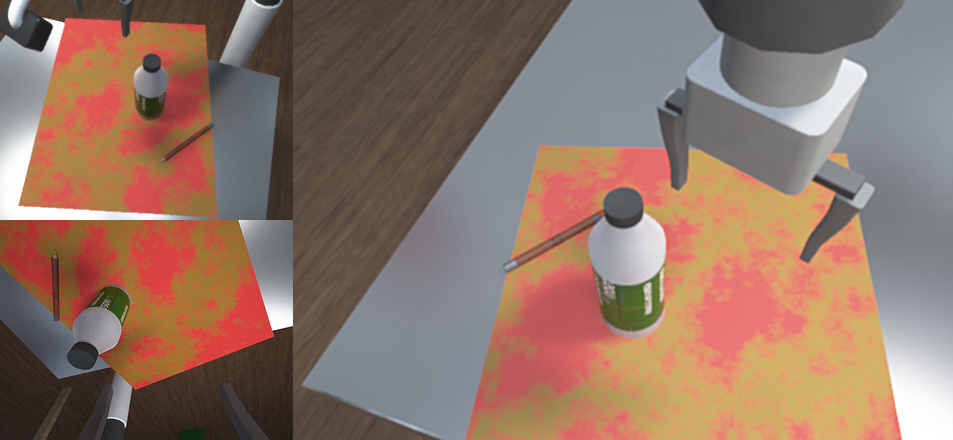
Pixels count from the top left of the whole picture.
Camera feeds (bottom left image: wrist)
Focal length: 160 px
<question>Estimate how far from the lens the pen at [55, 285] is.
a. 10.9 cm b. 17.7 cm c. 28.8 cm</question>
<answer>c</answer>
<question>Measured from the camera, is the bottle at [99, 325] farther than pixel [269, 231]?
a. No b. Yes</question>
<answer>a</answer>
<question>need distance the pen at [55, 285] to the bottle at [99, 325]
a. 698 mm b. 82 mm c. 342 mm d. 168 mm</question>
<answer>d</answer>
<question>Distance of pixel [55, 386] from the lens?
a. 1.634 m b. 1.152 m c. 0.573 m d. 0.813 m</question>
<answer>a</answer>
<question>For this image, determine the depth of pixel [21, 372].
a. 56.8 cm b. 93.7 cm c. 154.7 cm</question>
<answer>c</answer>
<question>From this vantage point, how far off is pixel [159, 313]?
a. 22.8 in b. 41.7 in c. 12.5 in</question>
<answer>c</answer>
